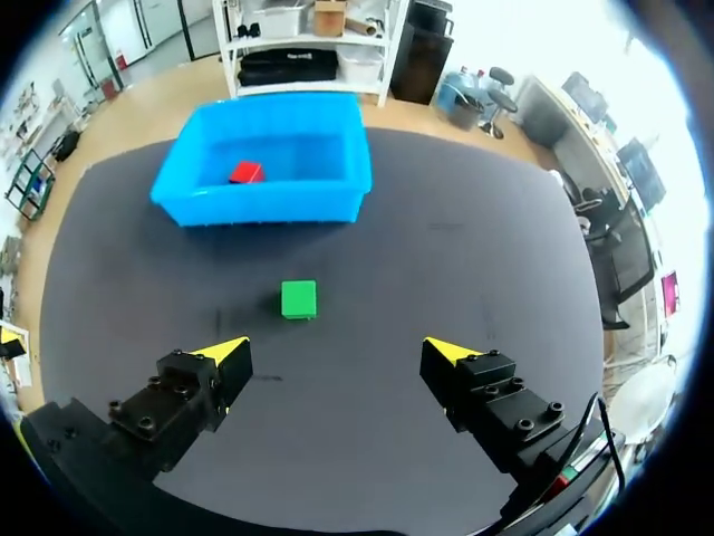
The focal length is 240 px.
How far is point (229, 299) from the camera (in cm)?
21.9
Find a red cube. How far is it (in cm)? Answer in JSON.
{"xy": [249, 172], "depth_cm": 23.9}
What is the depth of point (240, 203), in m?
0.211
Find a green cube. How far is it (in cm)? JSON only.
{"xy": [298, 302], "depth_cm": 19.7}
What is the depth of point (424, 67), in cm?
124.2
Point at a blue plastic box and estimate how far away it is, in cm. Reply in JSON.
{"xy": [306, 139], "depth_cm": 30.6}
